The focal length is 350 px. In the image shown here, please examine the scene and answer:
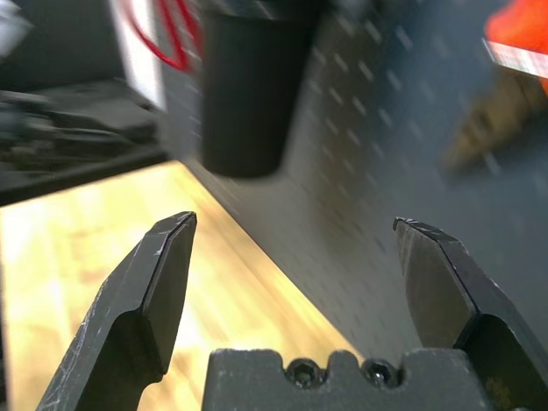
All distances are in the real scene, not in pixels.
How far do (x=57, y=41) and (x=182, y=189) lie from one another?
42.76 inches

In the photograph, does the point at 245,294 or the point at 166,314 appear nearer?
the point at 166,314

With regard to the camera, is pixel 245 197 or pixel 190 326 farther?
pixel 245 197

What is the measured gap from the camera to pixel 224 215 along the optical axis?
1.713ft

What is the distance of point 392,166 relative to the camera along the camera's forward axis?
0.795 feet

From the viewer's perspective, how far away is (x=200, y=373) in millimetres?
323

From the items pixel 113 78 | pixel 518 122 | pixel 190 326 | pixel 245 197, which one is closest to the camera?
pixel 518 122

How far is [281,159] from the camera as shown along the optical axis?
0.232 m

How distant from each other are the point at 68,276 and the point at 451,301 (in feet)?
1.443

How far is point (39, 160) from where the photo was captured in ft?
2.537

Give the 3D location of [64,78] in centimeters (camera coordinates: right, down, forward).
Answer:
(-79.9, -48.5, 130.6)

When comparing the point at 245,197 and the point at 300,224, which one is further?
the point at 245,197

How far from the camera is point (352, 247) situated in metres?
0.304

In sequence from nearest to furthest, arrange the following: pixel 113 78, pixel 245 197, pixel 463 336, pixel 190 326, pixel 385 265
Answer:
pixel 463 336 < pixel 385 265 < pixel 190 326 < pixel 245 197 < pixel 113 78

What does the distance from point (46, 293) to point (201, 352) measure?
200 mm

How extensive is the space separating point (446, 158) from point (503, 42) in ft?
0.261

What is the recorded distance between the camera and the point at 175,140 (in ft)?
2.070

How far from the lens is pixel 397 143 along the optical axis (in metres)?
0.233

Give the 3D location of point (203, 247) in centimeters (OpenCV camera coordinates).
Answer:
(-9.4, 5.6, 46.3)

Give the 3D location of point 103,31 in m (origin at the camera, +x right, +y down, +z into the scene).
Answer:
(-0.653, -0.667, 1.319)

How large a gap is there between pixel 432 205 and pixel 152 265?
0.190 m

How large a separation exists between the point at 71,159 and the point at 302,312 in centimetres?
71.2

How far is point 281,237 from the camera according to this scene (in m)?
0.408
